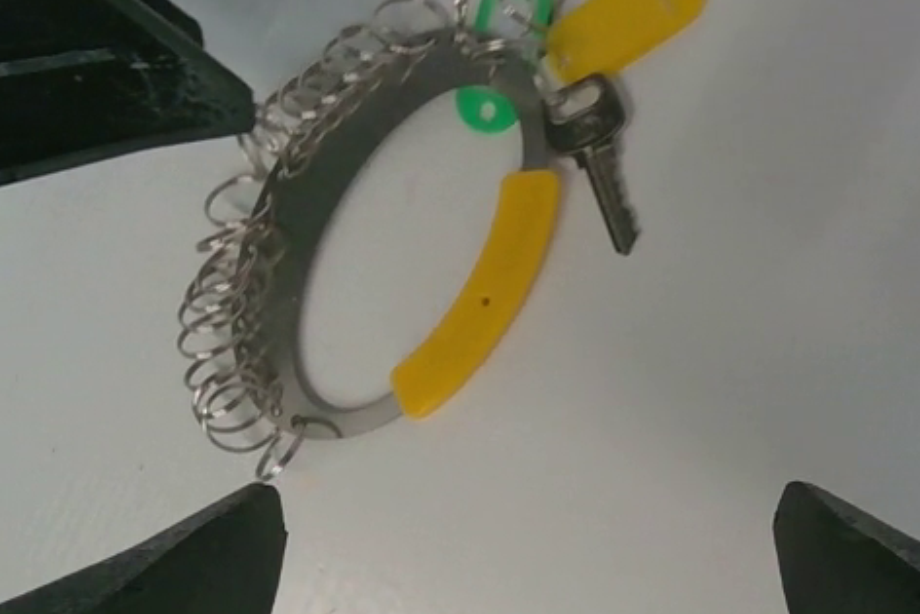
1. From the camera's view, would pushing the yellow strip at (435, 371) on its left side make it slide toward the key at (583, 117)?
yes
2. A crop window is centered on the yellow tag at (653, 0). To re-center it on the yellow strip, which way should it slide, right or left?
left
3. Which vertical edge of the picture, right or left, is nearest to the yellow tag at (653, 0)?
right
